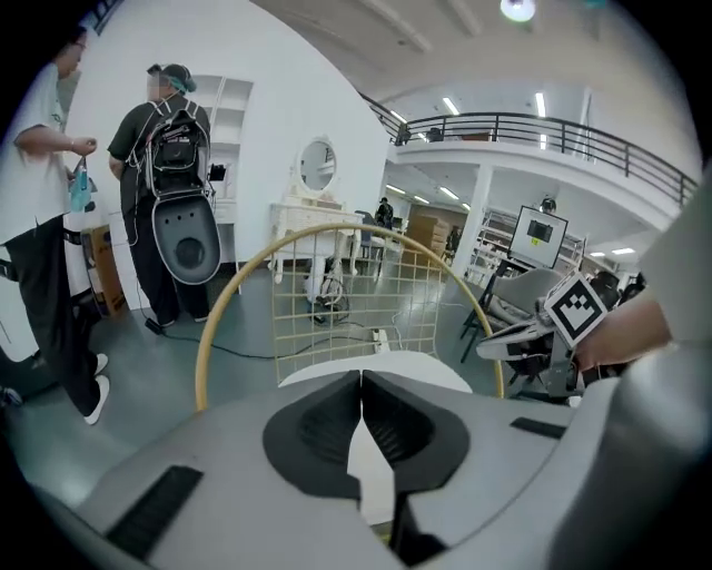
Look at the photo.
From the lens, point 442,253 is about 3.5 m away.
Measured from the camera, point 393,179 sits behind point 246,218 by 3.3 m.
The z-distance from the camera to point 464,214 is 4.5 m.
